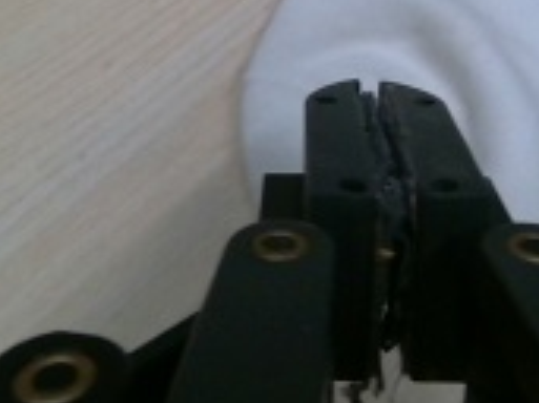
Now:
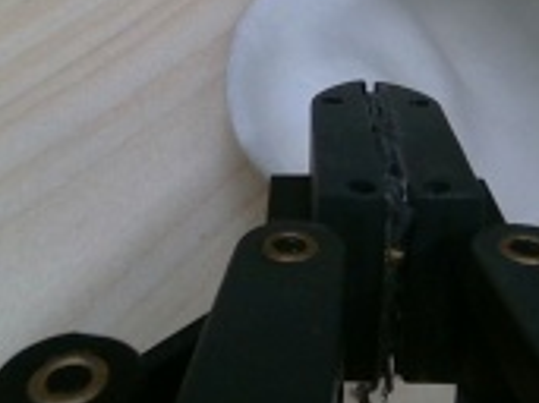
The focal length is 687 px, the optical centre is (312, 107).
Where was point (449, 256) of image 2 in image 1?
on the gripper
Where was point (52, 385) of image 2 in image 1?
on the gripper
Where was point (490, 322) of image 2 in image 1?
on the gripper
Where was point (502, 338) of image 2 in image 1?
on the gripper
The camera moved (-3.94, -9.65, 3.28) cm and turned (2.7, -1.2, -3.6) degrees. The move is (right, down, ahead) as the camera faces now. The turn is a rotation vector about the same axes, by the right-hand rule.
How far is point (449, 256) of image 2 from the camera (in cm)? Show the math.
Same point in image 1: it moves with the camera, so can't triangulate
Depth: about 7.4 cm
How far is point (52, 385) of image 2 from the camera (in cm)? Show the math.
Same point in image 1: it moves with the camera, so can't triangulate
Depth: about 5.9 cm
